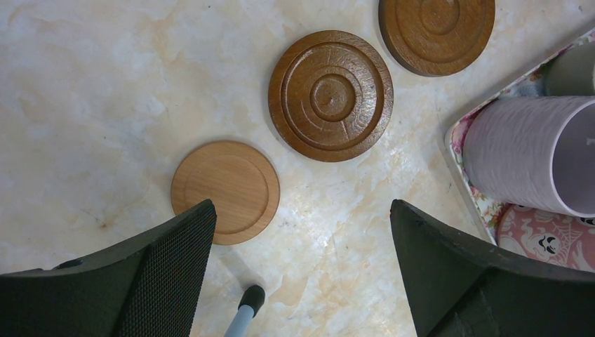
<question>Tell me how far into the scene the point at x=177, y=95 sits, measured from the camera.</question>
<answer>around 24.3 centimetres</answer>
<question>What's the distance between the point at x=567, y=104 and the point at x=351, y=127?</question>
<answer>around 16.1 centimetres</answer>
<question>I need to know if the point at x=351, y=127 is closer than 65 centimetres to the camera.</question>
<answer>yes</answer>
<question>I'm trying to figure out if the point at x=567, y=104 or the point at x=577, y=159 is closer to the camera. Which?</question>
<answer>the point at x=567, y=104</answer>
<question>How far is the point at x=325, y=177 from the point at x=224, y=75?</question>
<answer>around 12.4 centimetres</answer>
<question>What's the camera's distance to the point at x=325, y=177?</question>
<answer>around 27.8 centimetres</answer>
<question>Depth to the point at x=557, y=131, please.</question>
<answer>around 21.5 centimetres</answer>
